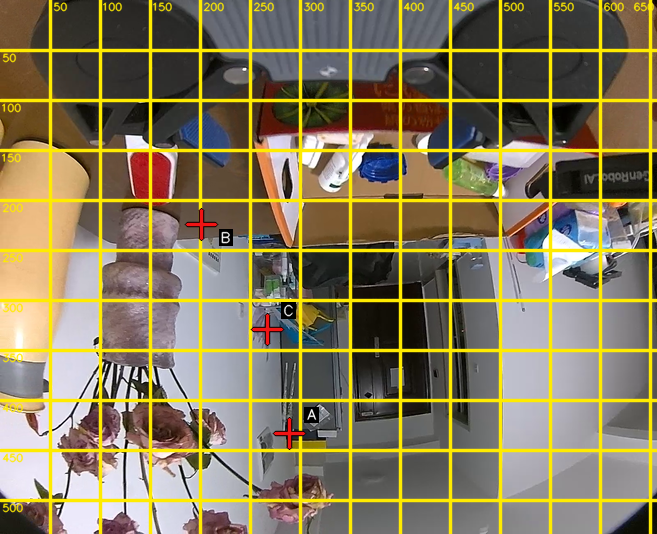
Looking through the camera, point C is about 236cm away.
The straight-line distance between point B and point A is 279cm.
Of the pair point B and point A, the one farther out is point A.
